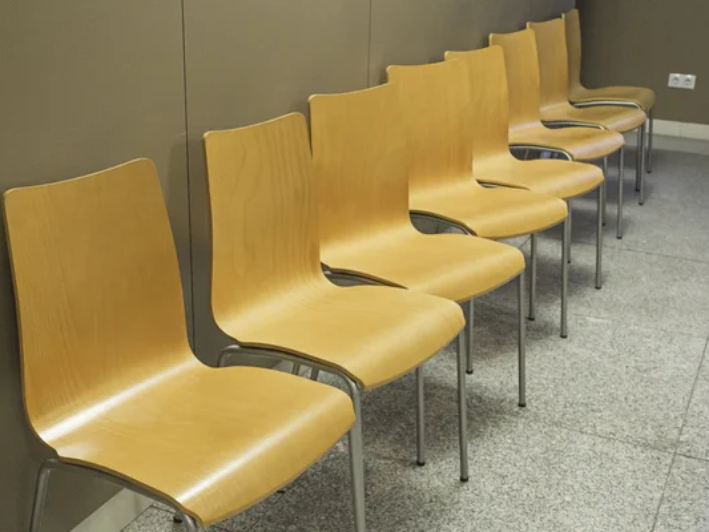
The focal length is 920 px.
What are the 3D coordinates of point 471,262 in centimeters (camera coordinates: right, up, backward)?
(32, 1, -250)

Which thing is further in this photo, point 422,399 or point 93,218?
point 422,399

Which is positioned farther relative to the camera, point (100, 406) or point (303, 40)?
point (303, 40)

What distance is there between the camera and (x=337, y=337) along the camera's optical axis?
202 centimetres

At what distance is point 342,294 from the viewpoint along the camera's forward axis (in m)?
2.31

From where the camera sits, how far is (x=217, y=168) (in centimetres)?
205

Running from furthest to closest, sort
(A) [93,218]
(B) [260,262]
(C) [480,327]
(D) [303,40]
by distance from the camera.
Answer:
(C) [480,327]
(D) [303,40]
(B) [260,262]
(A) [93,218]

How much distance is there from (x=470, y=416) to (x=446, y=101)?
3.52 feet

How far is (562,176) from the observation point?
11.1 ft

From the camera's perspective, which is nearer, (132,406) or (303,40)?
(132,406)

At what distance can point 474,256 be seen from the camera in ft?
8.35

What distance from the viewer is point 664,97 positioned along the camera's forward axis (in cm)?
594

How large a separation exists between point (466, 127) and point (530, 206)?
15.5 inches

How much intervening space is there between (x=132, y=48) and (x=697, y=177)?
3.98 meters

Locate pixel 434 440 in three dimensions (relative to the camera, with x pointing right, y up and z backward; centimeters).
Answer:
(22, -49, -257)

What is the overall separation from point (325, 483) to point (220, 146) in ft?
3.01

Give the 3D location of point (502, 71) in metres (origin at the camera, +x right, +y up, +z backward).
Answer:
(0.56, 0.74, -3.48)

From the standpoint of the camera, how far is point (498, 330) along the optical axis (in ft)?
10.7

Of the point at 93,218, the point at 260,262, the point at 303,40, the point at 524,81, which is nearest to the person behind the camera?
the point at 93,218

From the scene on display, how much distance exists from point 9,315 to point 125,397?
0.27 m

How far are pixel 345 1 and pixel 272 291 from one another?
1.05 metres

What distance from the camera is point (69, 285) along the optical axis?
1716 millimetres

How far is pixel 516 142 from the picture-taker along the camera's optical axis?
12.2 feet
